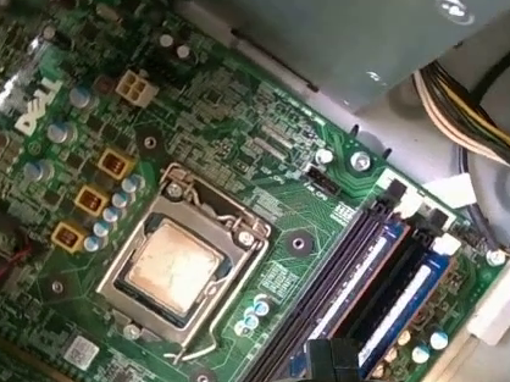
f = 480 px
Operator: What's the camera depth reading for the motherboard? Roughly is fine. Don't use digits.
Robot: two hundred one millimetres
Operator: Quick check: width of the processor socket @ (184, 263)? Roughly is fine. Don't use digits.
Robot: fifty-one millimetres
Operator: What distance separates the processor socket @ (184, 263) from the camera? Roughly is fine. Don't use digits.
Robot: two hundred two millimetres
